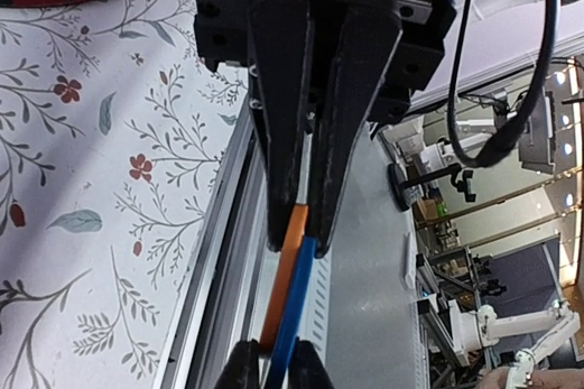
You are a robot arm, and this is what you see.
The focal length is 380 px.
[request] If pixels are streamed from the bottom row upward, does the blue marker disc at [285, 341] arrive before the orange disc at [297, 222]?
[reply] yes
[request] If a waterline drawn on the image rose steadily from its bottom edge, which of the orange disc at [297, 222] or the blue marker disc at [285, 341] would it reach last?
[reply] the orange disc
